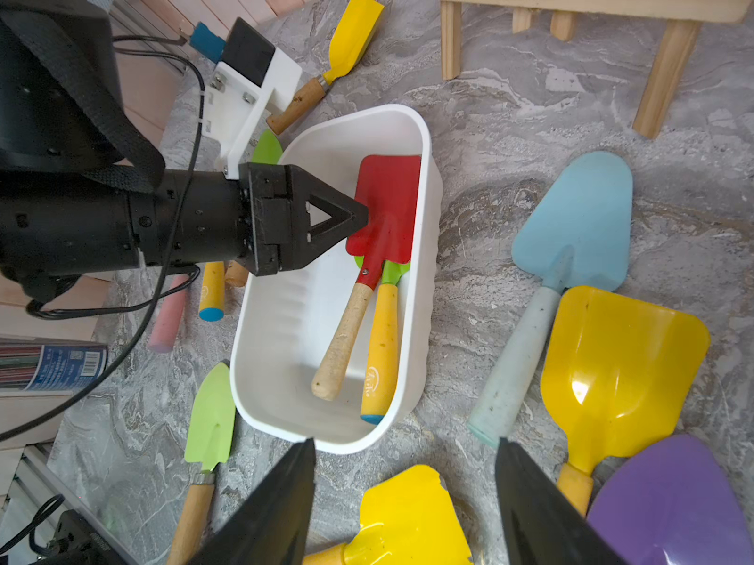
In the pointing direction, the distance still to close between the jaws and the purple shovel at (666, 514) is 3.6 centimeters.
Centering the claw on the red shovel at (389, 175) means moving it 1.9 centimeters left and 3.8 centimeters up.
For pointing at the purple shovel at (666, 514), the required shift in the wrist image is down.
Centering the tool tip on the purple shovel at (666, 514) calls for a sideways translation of 13.7 centimeters right.
